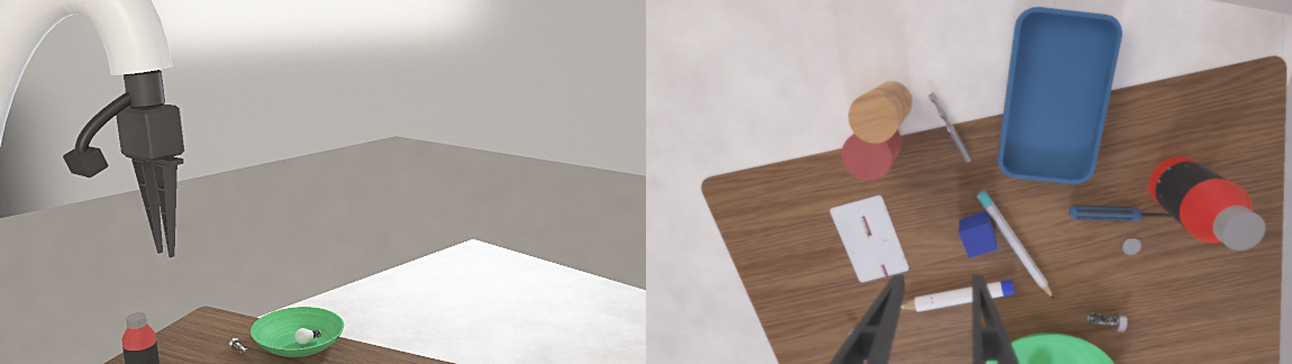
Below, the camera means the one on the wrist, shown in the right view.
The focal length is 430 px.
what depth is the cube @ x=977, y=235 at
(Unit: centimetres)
Approximately 39.6cm

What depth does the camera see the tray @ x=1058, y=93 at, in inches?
Approximately 14.9in

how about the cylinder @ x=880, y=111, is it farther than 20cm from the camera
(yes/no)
Yes

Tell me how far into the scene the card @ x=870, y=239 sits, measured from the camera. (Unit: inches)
Approximately 16.9in

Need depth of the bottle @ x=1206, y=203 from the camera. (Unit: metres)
Approximately 0.327m

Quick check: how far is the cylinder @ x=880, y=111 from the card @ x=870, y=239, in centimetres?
Approximately 16.7cm

